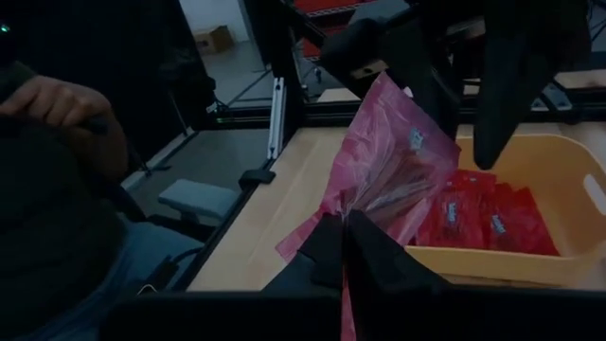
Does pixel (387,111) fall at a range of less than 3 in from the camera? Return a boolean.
False
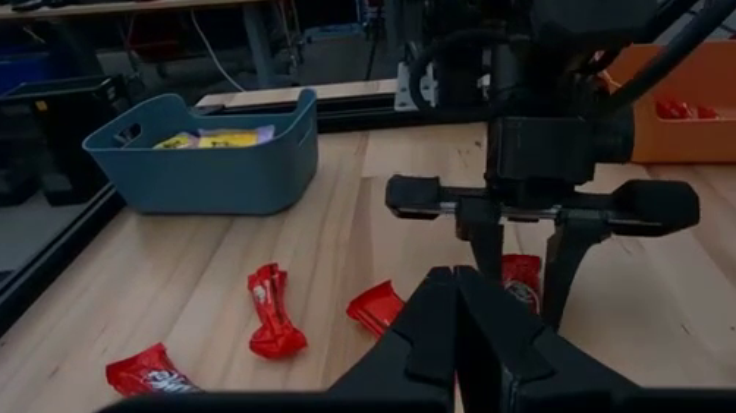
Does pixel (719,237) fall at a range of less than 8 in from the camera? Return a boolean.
False
